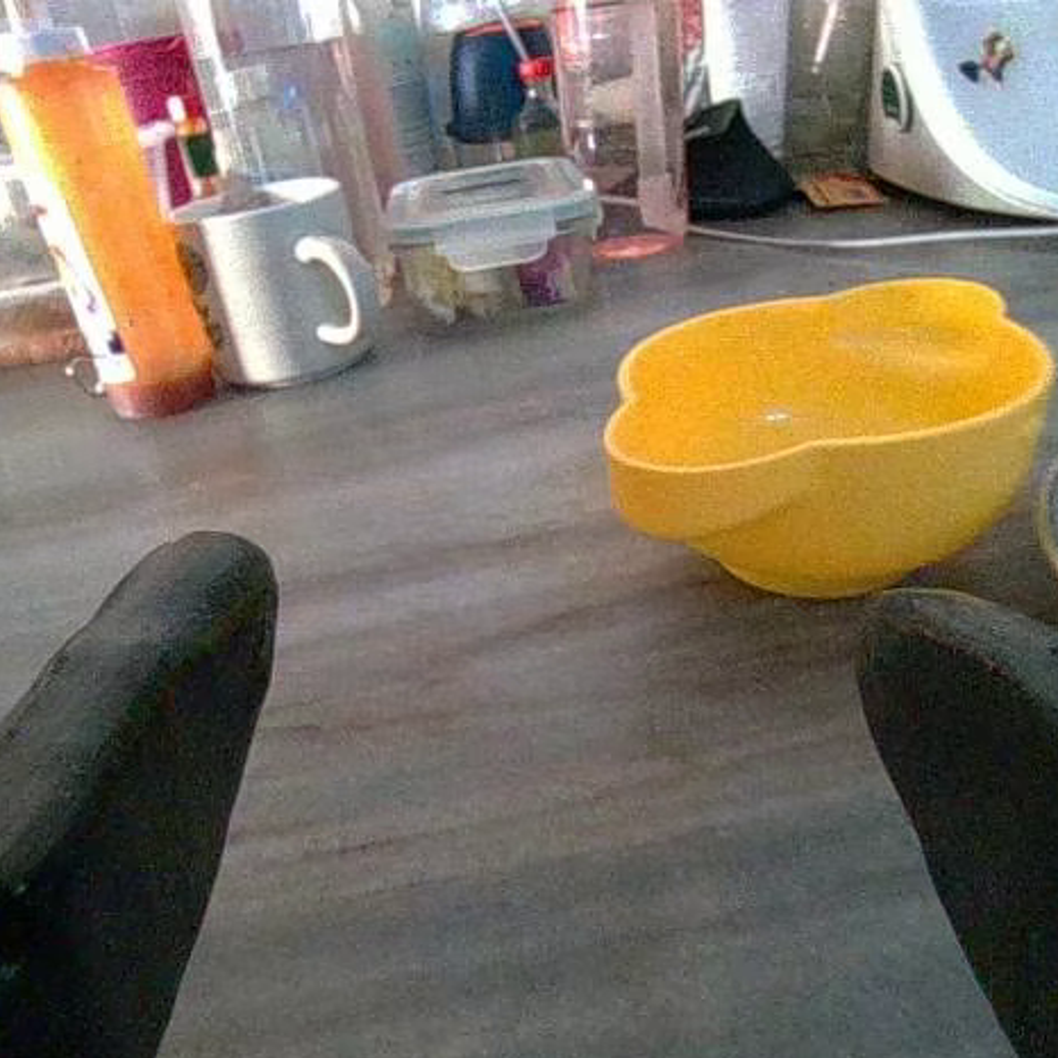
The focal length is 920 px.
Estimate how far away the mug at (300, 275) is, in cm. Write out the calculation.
Physical size ≈ 8.4 cm
Endpoints: (199, 307), (364, 256)
Size in pixels = √((364 − 199)² + (307 − 256)²) = 173 px
Depth = focal length × physical size / size in pixels = 920 × 8.4 / 173 = 44.7 cm
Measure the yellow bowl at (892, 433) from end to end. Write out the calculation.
Physical size ≈ 9.9 cm
Endpoints: (612, 482), (1044, 408)
Size in pixels = √((1044 − 612)² + (482 − 408)²) = 438 px
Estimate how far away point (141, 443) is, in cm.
42.3
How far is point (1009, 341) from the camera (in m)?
0.236
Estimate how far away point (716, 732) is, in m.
0.209
